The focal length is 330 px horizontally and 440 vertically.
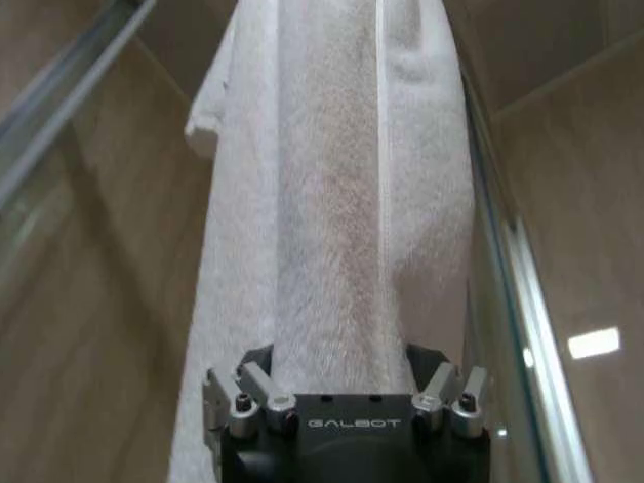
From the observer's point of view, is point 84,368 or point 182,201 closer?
point 84,368

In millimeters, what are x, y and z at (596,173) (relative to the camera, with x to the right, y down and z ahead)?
(644, -119, 771)

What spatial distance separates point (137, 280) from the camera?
925mm

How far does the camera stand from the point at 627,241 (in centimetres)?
65.9

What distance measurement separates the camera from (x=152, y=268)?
966mm

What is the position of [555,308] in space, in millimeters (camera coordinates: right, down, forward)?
(491, 105, 691)

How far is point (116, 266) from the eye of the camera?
34.98 inches

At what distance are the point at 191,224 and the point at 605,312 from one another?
43.17 inches

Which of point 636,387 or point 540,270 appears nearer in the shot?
point 636,387

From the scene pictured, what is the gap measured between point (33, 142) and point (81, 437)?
0.56 metres

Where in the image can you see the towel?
(338, 190)

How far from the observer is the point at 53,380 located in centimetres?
72.7

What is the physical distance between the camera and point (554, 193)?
82.3 centimetres

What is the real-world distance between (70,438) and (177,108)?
0.81 metres

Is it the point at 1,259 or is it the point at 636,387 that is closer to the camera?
the point at 636,387

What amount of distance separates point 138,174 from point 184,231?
17.9 centimetres

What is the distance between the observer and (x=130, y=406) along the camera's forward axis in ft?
2.73

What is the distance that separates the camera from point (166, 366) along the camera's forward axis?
3.038ft
